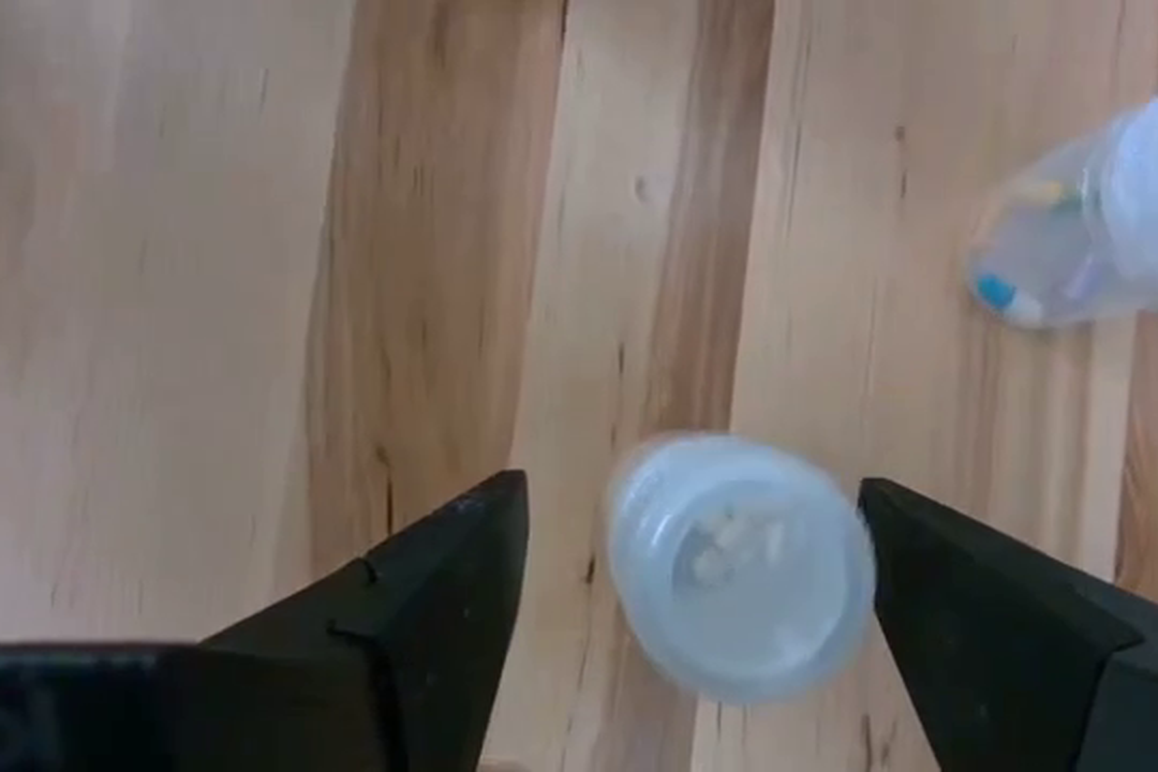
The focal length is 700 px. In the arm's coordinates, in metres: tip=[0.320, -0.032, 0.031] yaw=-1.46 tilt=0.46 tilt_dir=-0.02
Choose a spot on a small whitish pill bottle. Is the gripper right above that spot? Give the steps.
Small whitish pill bottle: pixel (738, 562)
Where the gripper would land: (704, 513)
Gap right in the image ≈ 0.001 m
Gap up in the image ≈ -0.004 m
Image right, in the arm's axes = (cos(yaw), sin(yaw)) = (cos(-1.46), sin(-1.46)) = (0.111, -0.994)
Image up, in the arm's axes = (-sin(yaw), cos(yaw)) = (0.994, 0.111)
Move = gap right · image right + gap up · image up = 0.001 · (0.111, -0.994) + (-0.004) · (0.994, 0.111) = (-0.004, -0.001) m
New position = tip + move = (0.320, -0.032) + (-0.004, -0.001) = (0.316, -0.033) m
Distance to move = √((-0.004)² + (-0.001)²) = 0.004 m
Lined up (within 0.02 m)? 0.004 < 0.02, so yes
